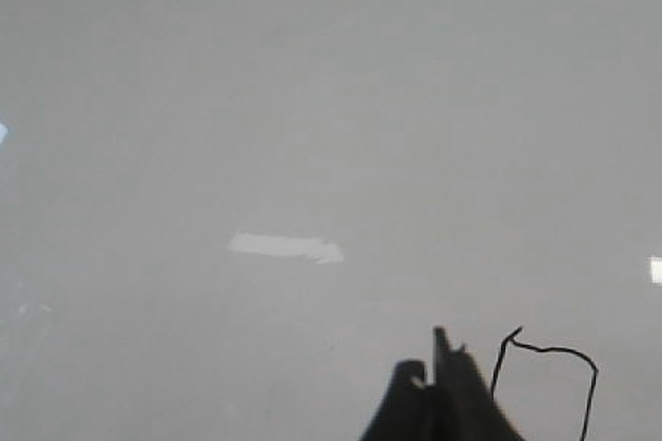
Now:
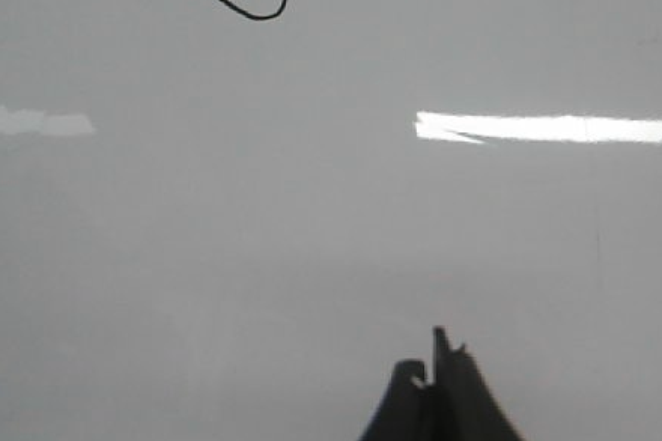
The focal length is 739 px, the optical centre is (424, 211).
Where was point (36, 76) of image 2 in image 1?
out of view
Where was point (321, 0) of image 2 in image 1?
out of view
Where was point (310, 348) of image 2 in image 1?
out of view
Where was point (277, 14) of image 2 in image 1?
out of view
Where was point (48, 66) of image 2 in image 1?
out of view
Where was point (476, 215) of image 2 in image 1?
out of view
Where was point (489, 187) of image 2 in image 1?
out of view
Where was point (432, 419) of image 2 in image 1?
on the gripper
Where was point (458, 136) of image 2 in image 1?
out of view
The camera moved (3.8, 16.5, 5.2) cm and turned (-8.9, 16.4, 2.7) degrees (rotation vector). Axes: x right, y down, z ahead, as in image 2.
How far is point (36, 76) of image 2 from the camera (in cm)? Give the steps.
Match in image 1: out of view, so can't triangulate
Depth ≈ 37.2 cm
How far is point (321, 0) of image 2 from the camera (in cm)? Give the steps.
Match in image 1: out of view, so can't triangulate
Depth ≈ 36.3 cm
